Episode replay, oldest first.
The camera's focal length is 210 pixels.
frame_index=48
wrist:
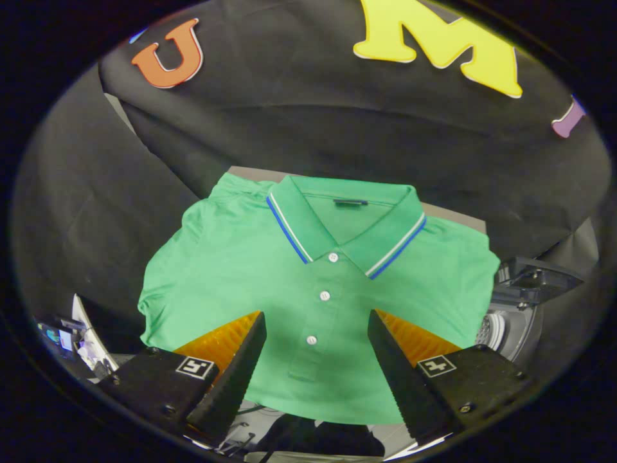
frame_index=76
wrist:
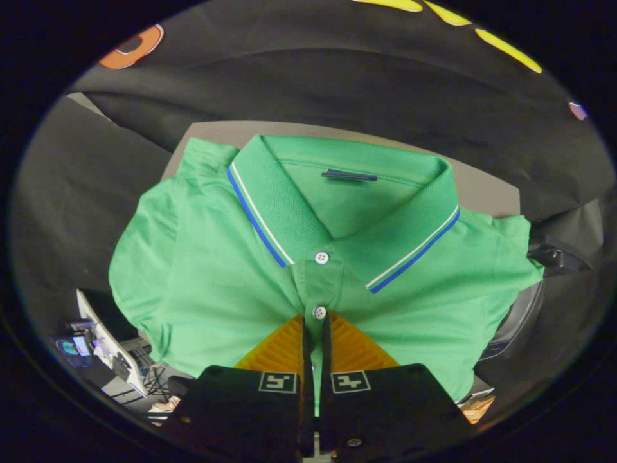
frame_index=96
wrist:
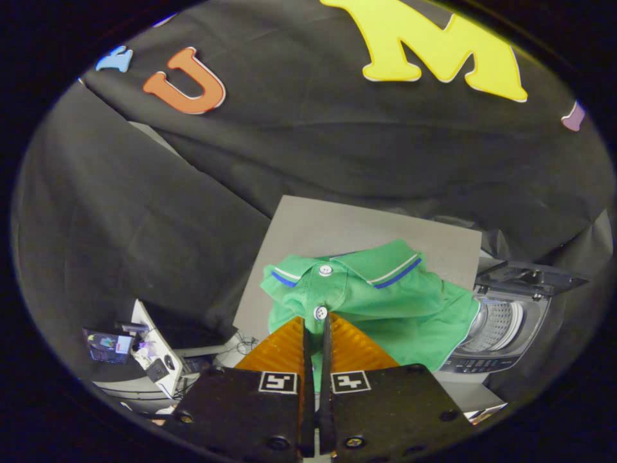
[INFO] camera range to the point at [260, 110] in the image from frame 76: 596 mm.
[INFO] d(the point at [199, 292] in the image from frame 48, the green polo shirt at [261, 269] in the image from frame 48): 80 mm.
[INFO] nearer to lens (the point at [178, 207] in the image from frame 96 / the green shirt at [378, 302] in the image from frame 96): The green shirt at [378, 302] in the image from frame 96.
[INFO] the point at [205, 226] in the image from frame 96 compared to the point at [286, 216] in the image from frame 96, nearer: The point at [286, 216] in the image from frame 96.
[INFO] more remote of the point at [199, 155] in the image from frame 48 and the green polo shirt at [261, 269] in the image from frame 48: The point at [199, 155] in the image from frame 48.
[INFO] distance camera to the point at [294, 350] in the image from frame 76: 97 mm.
